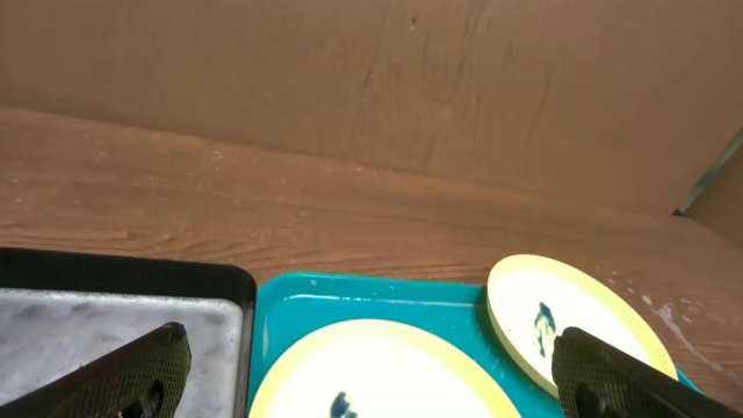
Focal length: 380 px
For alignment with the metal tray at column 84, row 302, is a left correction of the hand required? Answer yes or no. yes
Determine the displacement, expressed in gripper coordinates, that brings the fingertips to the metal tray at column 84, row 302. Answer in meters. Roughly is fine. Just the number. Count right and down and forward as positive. [-0.21, 0.11, 0.14]
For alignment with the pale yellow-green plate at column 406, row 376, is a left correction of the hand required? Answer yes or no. no
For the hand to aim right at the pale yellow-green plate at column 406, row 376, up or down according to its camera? down
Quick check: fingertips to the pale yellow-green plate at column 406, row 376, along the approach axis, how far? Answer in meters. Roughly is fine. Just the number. 0.14
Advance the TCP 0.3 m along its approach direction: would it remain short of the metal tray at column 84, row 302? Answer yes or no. no
